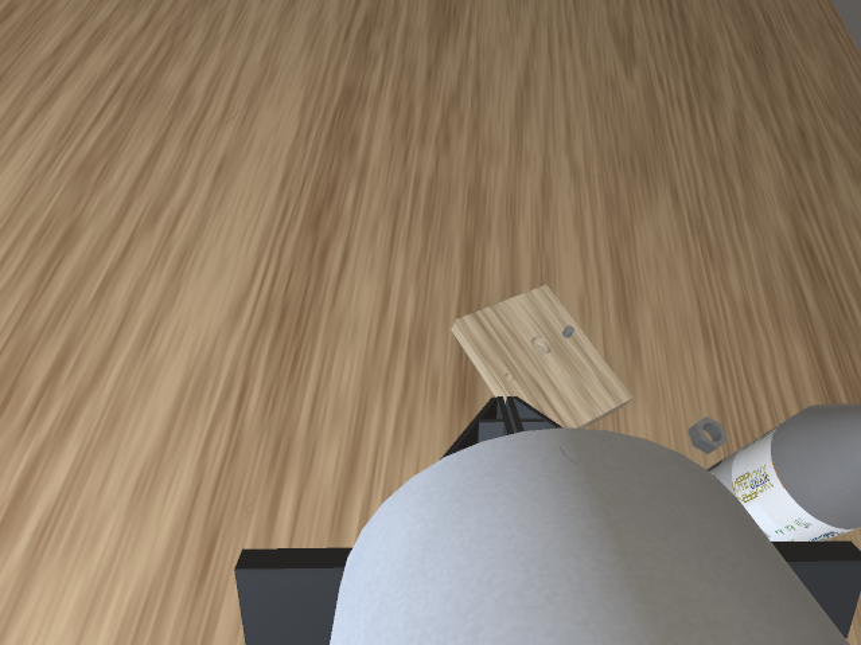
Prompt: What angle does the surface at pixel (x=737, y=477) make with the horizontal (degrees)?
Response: ~90 degrees.

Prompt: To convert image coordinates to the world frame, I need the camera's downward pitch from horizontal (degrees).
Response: ~54 degrees.

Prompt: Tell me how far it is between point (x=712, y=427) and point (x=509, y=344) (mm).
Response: ~143 mm.

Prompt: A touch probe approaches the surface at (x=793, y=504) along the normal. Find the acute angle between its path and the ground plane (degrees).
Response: ~1 degree.

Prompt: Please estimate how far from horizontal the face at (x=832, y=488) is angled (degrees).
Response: ~65 degrees.

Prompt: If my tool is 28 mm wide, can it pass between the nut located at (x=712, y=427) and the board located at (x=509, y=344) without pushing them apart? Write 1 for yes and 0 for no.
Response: 1

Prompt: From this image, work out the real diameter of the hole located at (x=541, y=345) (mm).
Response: ~14 mm.

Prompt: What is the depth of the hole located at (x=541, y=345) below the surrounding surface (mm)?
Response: ~9 mm.

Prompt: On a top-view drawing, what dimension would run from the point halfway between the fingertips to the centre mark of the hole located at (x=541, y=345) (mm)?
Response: ~165 mm.

